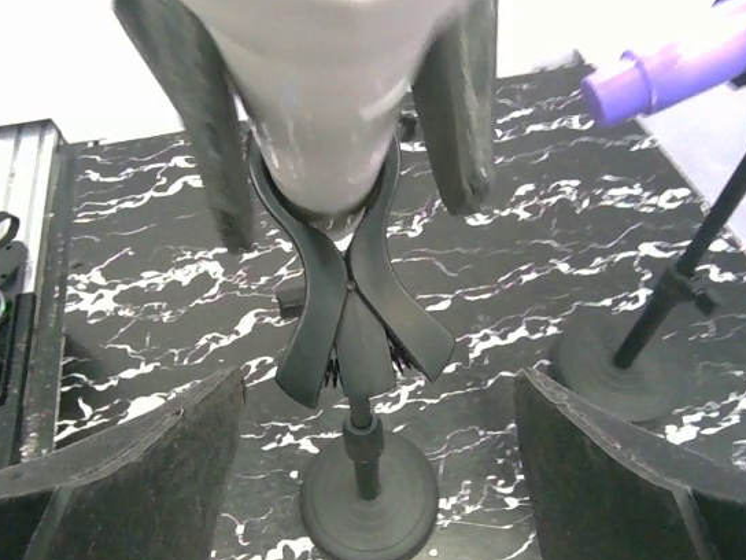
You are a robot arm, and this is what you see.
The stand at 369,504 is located 12 inches from the end effector's fingertips.
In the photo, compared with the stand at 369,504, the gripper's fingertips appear higher.
